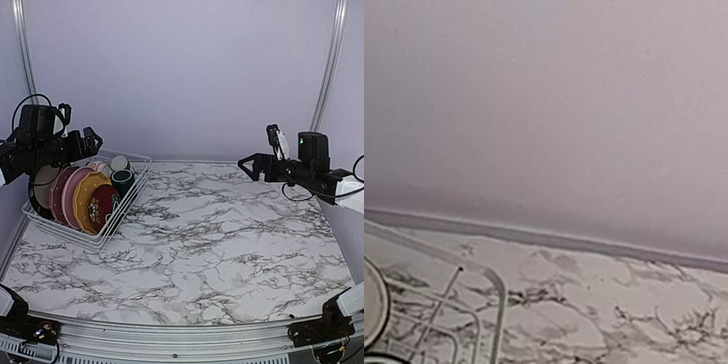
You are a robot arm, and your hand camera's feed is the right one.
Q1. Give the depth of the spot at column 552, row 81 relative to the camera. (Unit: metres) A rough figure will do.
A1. approx. 0.53 m

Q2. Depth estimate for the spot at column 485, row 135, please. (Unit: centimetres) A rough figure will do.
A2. approx. 55 cm

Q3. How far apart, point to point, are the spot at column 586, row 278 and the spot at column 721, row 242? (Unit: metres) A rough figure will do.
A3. approx. 0.23 m

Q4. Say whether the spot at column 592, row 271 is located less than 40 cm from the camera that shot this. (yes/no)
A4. no

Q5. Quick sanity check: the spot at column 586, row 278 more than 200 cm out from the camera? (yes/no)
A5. no

